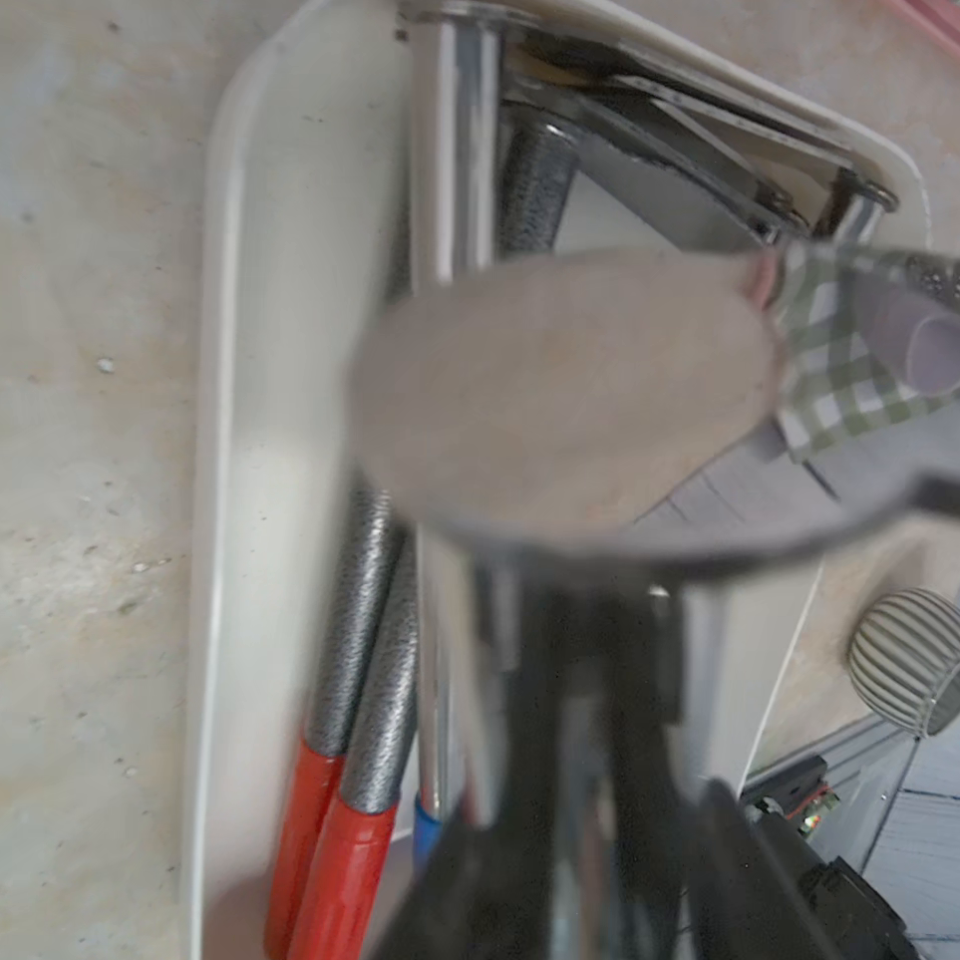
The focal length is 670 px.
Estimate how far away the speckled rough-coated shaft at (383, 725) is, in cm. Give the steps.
Physical size ≈ 8.0 cm
Opposite edges: (362, 812), (416, 597)
Size in the image = √((416 − 362)² + (812 − 597)²) = 222 px
Depth = focal length × physical size ÷ size in the image = 670 × 8.0 ÷ 222 = 24.1 cm
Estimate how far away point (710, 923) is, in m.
0.070
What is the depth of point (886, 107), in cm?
33.8
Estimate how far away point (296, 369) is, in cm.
21.8
